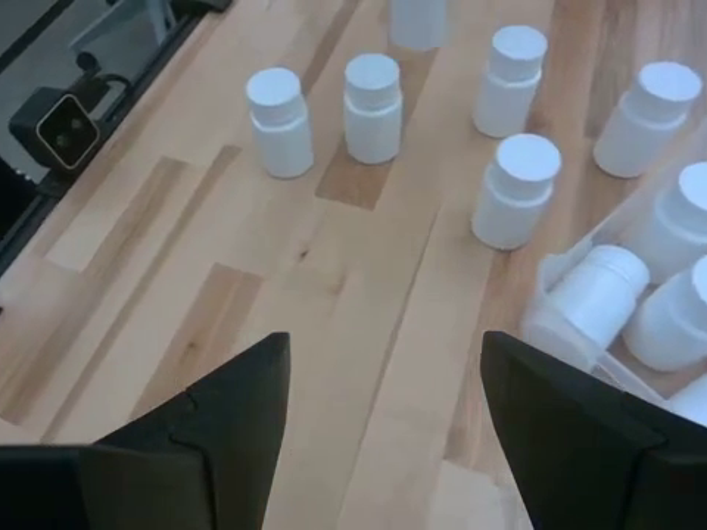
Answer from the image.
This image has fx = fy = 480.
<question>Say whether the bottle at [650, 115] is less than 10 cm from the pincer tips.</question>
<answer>No</answer>
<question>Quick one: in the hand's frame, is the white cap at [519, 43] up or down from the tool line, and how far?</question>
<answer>It's 8.5 cm up.</answer>
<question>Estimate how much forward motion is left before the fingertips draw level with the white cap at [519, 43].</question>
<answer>The white cap at [519, 43] is 25.2 cm ahead.</answer>
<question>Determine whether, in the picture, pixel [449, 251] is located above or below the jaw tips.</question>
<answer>Pixel [449, 251] appears above the jaw tips in the picture.</answer>
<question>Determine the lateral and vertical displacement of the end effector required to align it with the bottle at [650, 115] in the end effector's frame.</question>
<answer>Shift 18.2 cm right and 4.1 cm up.</answer>
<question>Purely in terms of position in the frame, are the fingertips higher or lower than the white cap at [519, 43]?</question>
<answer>The fingertips are lower in the frame.</answer>
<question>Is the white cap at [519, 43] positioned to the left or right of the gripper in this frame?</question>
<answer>For the white cap at [519, 43], it's right.</answer>
